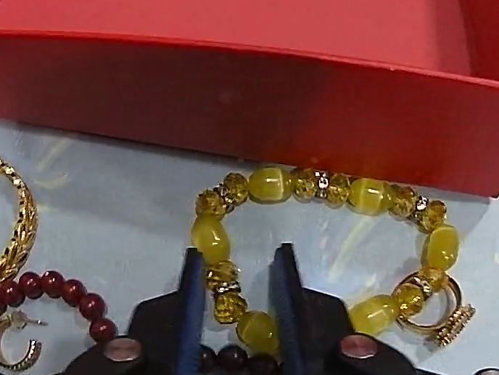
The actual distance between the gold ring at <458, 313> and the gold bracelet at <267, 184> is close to 70 millimetres.
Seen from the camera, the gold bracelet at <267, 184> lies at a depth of 136 millimetres.
